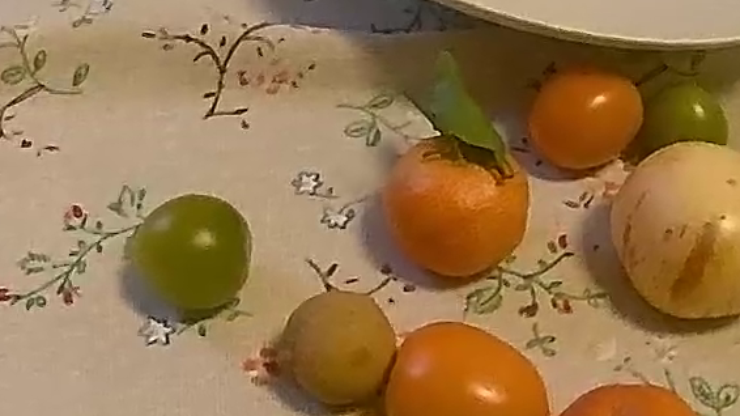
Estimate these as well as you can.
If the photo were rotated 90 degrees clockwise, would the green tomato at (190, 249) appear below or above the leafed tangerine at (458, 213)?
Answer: above
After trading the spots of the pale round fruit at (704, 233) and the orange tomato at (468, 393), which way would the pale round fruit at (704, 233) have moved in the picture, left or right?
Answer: left
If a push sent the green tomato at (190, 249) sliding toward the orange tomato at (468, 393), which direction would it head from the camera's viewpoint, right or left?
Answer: right
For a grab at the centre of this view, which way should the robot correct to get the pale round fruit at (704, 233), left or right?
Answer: right
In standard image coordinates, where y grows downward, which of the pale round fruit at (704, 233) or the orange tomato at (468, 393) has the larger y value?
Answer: the orange tomato
